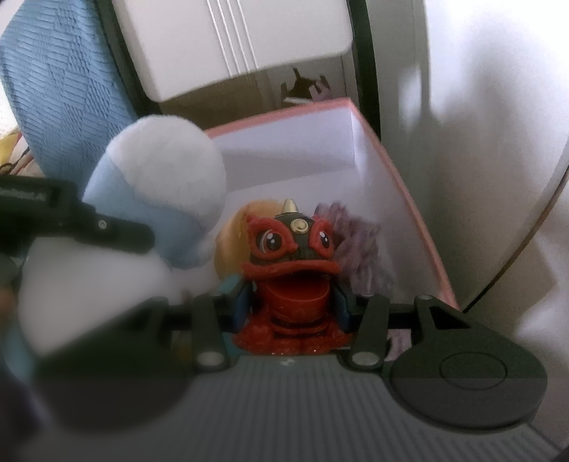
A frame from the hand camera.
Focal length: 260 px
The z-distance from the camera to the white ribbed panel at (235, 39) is 10.3 inches.
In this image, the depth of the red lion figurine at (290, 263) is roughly 4.3 inches.
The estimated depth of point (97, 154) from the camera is 14.4 inches.
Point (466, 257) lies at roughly 11.8 inches from the camera.
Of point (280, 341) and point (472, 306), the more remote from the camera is point (472, 306).
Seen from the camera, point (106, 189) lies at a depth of 4.4 inches.
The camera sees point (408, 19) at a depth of 11.4 inches.
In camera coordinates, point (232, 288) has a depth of 4.3 inches.
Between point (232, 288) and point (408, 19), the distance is 18.1 inches.
